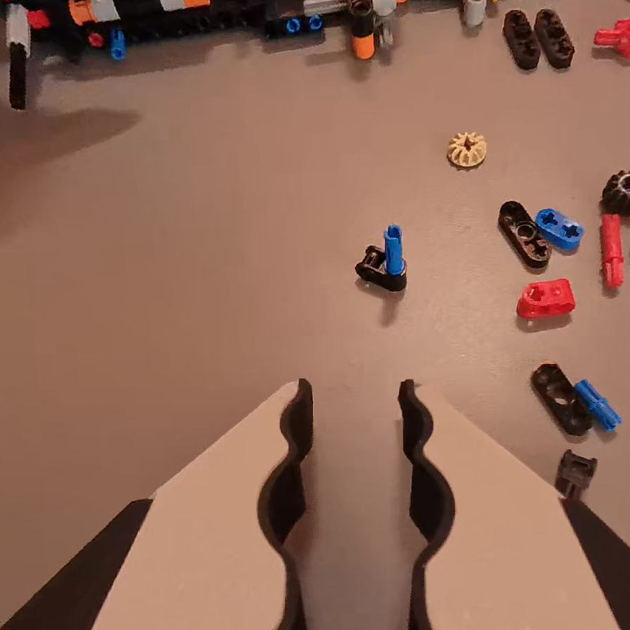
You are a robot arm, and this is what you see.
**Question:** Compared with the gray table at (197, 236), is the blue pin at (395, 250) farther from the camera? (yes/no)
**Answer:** no

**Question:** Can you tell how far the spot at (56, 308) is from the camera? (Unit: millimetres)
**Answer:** 194 mm

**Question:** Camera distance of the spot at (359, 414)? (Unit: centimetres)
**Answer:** 16.1 cm

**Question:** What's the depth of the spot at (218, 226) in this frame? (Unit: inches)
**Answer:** 7.9 in

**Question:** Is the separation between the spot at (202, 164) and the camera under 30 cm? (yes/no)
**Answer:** yes

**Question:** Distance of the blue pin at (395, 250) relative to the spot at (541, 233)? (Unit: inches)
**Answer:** 2.0 in

